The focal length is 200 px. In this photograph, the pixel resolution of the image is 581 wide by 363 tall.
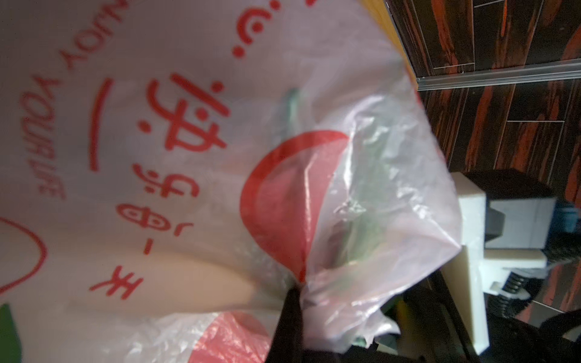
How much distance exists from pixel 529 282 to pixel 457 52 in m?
0.722

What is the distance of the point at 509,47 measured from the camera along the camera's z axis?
1.761 ft

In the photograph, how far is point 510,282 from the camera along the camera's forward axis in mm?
108

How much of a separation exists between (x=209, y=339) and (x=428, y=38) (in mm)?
772

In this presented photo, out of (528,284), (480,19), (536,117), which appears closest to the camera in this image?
(528,284)

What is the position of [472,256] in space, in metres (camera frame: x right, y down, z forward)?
(0.083, 0.033, 0.098)

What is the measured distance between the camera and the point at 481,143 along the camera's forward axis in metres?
0.644

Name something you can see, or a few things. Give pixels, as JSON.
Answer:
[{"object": "bag", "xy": [157, 220]}]

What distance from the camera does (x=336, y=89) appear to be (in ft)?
0.177

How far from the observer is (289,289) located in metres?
0.085

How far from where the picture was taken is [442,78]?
71.3 centimetres

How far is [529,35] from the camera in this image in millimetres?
490

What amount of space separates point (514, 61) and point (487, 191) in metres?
0.784

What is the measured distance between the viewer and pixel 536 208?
0.274 feet

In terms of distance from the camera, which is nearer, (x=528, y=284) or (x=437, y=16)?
(x=528, y=284)

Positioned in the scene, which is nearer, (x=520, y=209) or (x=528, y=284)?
(x=520, y=209)

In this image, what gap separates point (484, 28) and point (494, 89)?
0.760 ft

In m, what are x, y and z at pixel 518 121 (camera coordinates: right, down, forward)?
(0.644, -0.175, 0.597)
